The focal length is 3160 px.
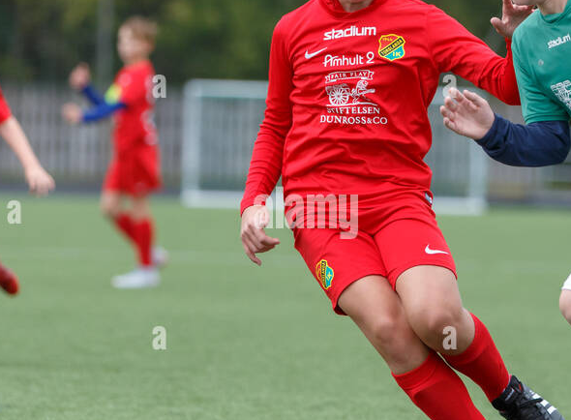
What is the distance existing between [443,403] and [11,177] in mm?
47782

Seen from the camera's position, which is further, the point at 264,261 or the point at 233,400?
the point at 264,261

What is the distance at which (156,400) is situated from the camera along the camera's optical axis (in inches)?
535

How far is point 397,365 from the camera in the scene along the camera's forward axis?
9.65 m

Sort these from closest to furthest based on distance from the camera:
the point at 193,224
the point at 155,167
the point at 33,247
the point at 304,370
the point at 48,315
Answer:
the point at 304,370 → the point at 48,315 → the point at 155,167 → the point at 33,247 → the point at 193,224

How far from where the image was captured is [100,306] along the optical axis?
69.6 feet

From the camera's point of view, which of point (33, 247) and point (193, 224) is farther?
point (193, 224)

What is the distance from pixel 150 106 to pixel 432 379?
16.0 m

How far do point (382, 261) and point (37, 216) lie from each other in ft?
101

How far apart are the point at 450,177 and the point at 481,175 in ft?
3.00

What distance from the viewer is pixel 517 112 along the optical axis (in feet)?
178

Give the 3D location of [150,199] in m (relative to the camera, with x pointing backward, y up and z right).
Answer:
(-51.49, 0.17, -2.20)

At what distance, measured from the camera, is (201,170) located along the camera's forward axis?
54684mm

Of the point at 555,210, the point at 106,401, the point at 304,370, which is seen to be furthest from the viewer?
the point at 555,210

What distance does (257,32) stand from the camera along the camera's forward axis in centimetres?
6275

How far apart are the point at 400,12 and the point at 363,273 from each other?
873 mm

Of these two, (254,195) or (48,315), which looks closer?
(254,195)

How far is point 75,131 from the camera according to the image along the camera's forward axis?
60.8 meters

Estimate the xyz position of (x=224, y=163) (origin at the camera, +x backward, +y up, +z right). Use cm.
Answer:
(-5462, 81, -106)

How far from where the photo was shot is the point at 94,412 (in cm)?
1286

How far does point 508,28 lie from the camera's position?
32.0 ft

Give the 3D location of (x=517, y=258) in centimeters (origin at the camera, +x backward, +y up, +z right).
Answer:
(-3094, -48, 227)

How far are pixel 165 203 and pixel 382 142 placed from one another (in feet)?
131
